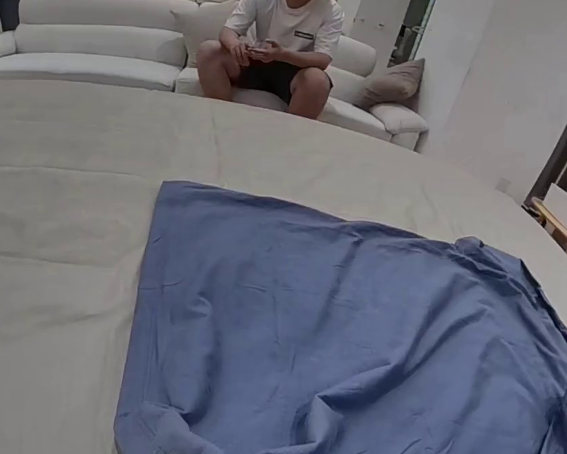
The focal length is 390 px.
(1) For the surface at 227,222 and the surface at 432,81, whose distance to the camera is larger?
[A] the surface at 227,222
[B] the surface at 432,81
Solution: [B] the surface at 432,81
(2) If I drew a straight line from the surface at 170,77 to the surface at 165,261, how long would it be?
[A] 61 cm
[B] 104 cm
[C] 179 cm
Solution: [C] 179 cm
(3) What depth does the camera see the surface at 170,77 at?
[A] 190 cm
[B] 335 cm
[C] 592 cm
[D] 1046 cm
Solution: [A] 190 cm
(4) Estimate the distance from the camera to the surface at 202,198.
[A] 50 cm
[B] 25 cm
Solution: [A] 50 cm
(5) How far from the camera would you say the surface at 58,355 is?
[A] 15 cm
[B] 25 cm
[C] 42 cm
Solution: [B] 25 cm
